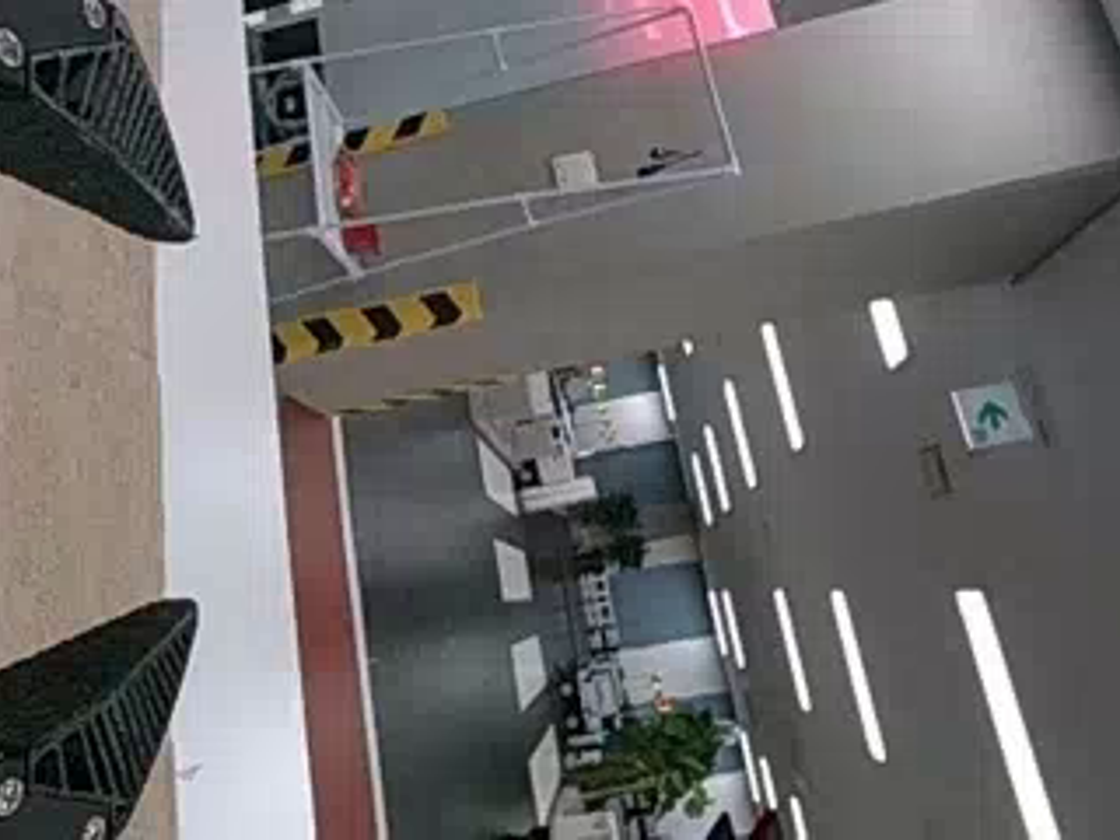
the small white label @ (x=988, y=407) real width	22 centimetres
